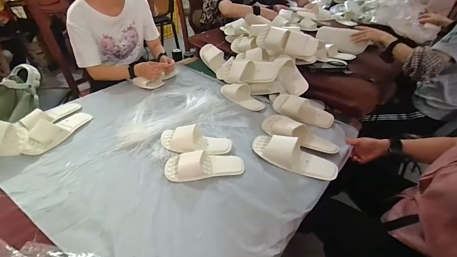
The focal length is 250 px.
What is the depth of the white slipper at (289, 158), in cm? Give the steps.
Opposite edges: (253, 140), (338, 172)
True span across the line of sight ~ 28.4 cm
Span in the image = sqrt((338 - 253)**2 + (172 - 140)**2) = 91 px
Distance from the camera = focal length * true span / span in the image = 250 * 28.4 / 91 = 78.0 cm
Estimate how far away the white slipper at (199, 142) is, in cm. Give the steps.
Opposite edges: (160, 136), (231, 141)
True span across the line of sight ~ 23.2 cm
Span in the image = sqrt((231 - 160)**2 + (141 - 136)**2) = 71 px
Distance from the camera = focal length * true span / span in the image = 250 * 23.2 / 71 = 81.7 cm
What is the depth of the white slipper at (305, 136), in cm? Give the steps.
Opposite edges: (262, 121), (339, 147)
True span across the line of sight ~ 28.0 cm
Span in the image = sqrt((339 - 262)**2 + (147 - 121)**2) = 81 px
Distance from the camera = focal length * true span / span in the image = 250 * 28.0 / 81 = 86.4 cm
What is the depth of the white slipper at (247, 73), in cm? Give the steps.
Opposite edges: (216, 72), (278, 72)
True span across the line of sight ~ 26.7 cm
Span in the image = 278 - 216 = 62 px
Distance from the camera = focal length * true span / span in the image = 250 * 26.7 / 62 = 107.7 cm
